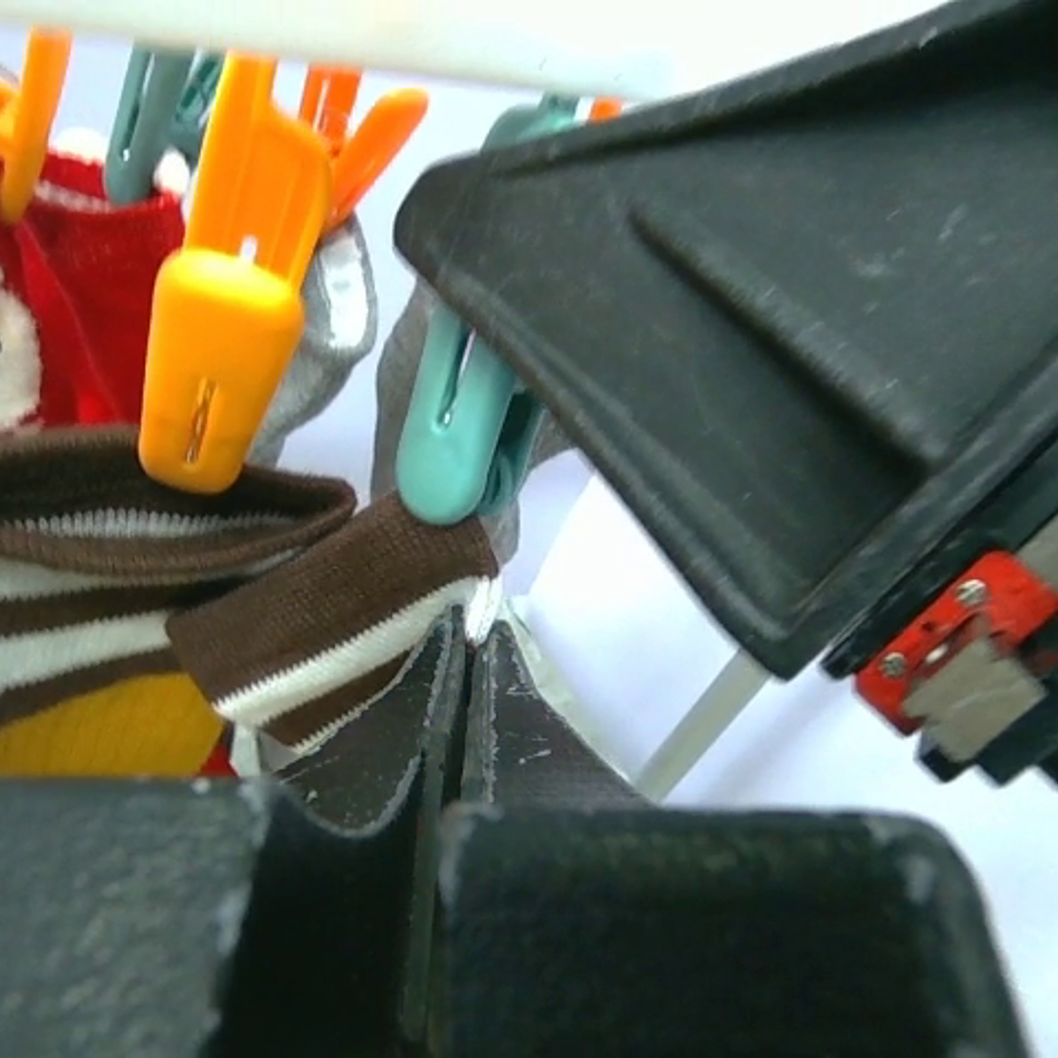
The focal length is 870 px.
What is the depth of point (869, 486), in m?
0.083
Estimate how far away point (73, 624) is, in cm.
15.0
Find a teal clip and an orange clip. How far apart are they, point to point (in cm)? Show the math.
Teal clip: pixel (474, 419), depth ~ 12.4 cm
Orange clip: pixel (230, 314), depth ~ 11.3 cm
Gap in the image plane ~ 3.4 cm
Depth gap = 12.4 - 11.3 = 1.1 cm
Total distance = sqrt(gap in the image plane**2 + depth gap**2) = sqrt(3.4**2 + 1.1**2) = 3.6 cm
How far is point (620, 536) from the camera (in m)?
0.751
